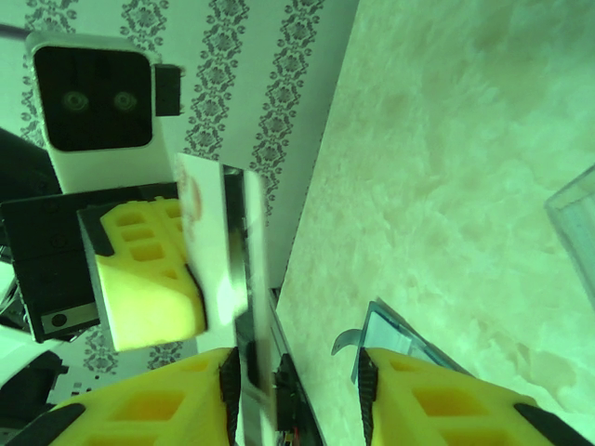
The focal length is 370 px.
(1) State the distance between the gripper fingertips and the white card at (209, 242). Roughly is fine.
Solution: 39 millimeters
